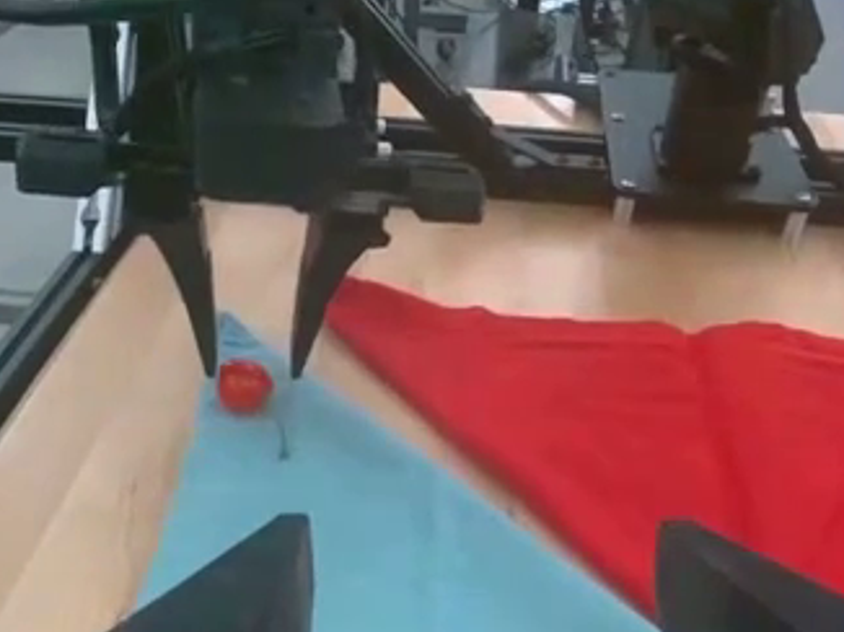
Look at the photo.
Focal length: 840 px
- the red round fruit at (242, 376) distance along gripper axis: 267 mm
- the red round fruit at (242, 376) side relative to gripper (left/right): left
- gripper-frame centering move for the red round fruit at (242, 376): left by 83 mm, down by 54 mm
